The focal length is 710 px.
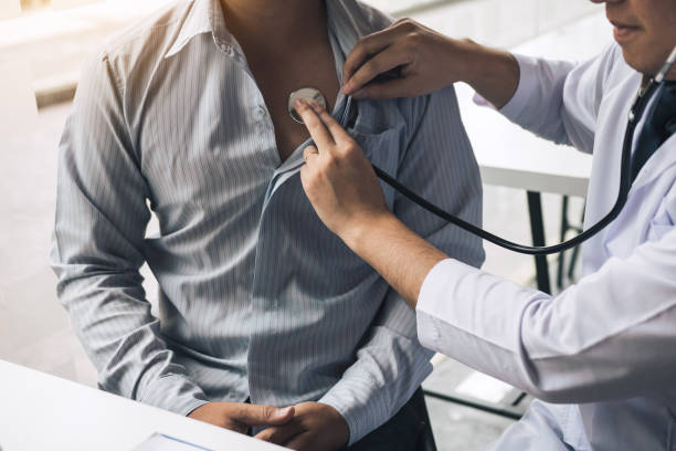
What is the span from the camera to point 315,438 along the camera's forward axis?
1.02 meters

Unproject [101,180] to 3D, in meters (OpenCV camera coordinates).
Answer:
(-0.36, -0.07, 1.07)

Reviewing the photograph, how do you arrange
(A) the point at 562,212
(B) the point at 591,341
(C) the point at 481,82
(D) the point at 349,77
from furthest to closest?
(A) the point at 562,212, (C) the point at 481,82, (D) the point at 349,77, (B) the point at 591,341

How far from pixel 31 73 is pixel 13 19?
0.39 ft

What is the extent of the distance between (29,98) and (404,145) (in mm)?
734

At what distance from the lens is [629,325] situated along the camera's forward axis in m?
0.80

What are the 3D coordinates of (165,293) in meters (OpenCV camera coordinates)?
(-0.29, 0.11, 1.19)

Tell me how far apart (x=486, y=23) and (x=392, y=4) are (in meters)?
0.88

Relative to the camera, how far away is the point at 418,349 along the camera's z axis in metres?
1.15

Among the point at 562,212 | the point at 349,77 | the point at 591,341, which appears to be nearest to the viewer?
the point at 591,341

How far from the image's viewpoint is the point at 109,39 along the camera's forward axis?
111cm

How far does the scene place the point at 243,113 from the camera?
1.09 m

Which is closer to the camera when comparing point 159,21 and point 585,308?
point 585,308

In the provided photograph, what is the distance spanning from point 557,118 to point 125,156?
851mm

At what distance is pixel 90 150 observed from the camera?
1.07 meters

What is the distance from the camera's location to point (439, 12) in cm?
285

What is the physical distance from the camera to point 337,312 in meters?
1.13

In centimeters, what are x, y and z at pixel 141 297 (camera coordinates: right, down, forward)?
(-32, 12, 115)

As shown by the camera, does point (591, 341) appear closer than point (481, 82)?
Yes

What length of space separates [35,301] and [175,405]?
26.6 inches

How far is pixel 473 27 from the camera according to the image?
318cm

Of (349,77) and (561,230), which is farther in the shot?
(561,230)

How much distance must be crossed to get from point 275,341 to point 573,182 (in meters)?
0.89
